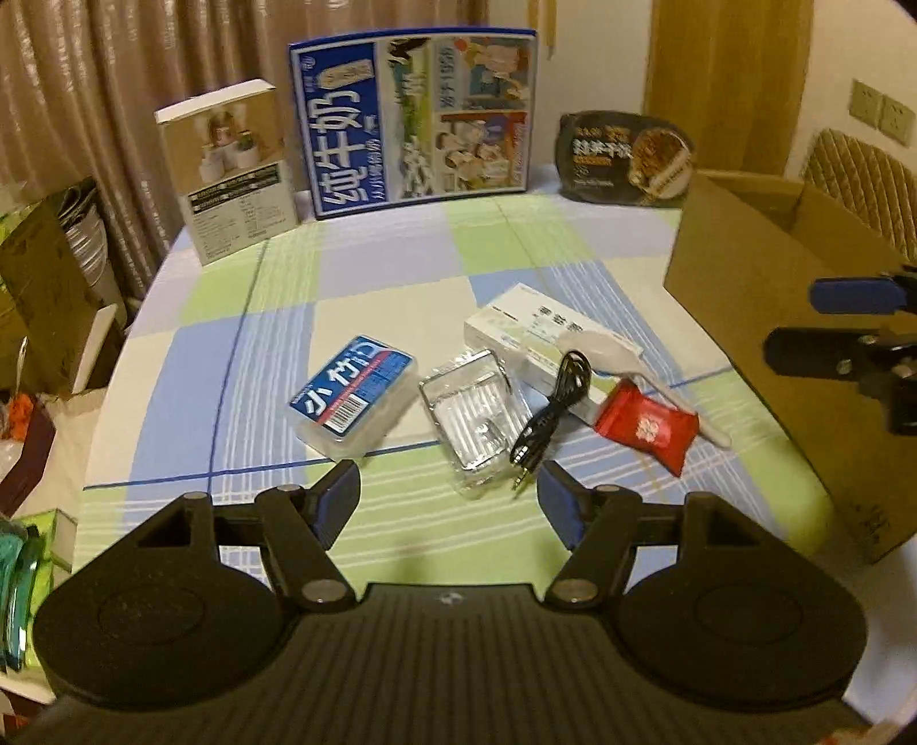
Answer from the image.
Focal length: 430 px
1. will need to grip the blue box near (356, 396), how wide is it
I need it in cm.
6 cm.
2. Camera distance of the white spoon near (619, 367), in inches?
11 in.
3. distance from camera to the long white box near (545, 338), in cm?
30 cm.
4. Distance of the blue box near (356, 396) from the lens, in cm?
26 cm.
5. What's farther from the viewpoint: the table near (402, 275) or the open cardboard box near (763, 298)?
The table.
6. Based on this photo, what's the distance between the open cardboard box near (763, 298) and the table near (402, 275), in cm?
32 cm.
